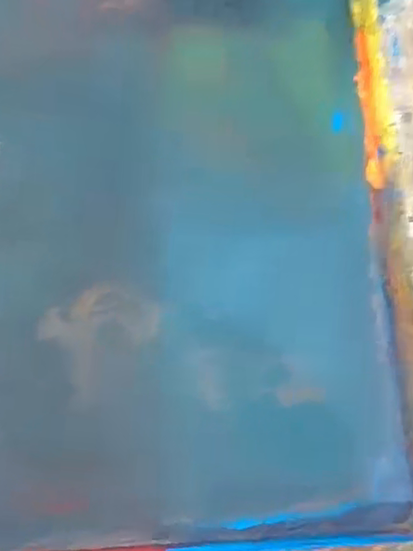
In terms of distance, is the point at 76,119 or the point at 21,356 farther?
the point at 76,119

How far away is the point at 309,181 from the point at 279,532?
22.7 centimetres

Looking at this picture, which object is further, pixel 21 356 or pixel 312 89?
pixel 312 89

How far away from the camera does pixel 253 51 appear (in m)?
0.449

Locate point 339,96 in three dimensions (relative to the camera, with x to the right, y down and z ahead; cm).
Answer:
(9.1, -12.1, 43.9)

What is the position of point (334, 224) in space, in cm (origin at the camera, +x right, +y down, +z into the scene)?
(8.4, -3.2, 41.3)

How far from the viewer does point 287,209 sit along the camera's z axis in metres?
0.417

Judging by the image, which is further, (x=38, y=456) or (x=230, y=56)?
(x=230, y=56)

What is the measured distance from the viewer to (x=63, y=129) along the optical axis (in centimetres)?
42.3

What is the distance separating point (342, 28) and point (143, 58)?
143mm

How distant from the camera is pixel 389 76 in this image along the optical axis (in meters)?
0.409

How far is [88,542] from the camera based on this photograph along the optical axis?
347 mm

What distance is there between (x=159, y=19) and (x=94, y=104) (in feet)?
0.269

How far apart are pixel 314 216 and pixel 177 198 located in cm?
9.2

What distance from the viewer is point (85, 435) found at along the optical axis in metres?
0.368

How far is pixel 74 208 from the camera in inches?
15.88

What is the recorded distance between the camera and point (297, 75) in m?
0.444

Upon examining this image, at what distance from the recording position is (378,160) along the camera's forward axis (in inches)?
16.46

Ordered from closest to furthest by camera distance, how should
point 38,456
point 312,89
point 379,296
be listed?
1. point 38,456
2. point 379,296
3. point 312,89

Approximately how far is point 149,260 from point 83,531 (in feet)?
0.578

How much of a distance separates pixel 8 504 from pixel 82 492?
4.5cm

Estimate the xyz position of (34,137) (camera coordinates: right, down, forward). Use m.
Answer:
(-0.118, -0.093, 0.421)

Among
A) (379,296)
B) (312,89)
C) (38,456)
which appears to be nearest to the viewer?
(38,456)
